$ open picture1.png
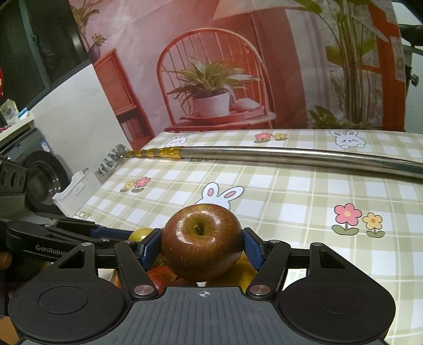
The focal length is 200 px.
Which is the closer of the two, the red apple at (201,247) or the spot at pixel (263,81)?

the red apple at (201,247)

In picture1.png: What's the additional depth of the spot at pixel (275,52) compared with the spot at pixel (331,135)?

11.2 cm

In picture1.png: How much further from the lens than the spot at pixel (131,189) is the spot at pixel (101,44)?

18.1 cm

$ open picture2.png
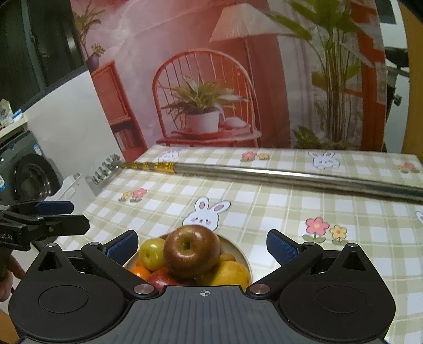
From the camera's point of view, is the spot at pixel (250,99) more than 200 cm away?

no

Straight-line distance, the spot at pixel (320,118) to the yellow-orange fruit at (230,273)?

62.2 cm

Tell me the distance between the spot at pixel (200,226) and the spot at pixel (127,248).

11.8 cm

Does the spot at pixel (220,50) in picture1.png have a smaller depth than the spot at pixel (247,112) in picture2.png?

yes

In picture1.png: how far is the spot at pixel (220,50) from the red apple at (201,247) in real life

63.1 cm

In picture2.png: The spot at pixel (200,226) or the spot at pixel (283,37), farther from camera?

the spot at pixel (283,37)

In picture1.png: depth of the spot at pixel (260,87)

57.9 cm

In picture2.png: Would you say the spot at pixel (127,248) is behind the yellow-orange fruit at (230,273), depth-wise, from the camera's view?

no

